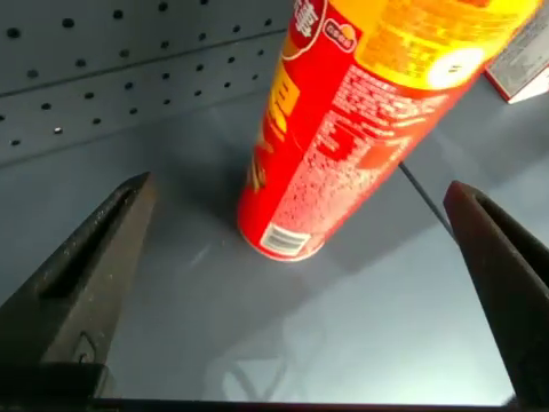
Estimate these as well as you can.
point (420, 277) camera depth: 26.9 cm
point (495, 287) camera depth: 9.8 cm
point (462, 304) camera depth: 26.7 cm
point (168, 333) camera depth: 21.1 cm
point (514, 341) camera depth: 9.1 cm
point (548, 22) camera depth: 33.8 cm
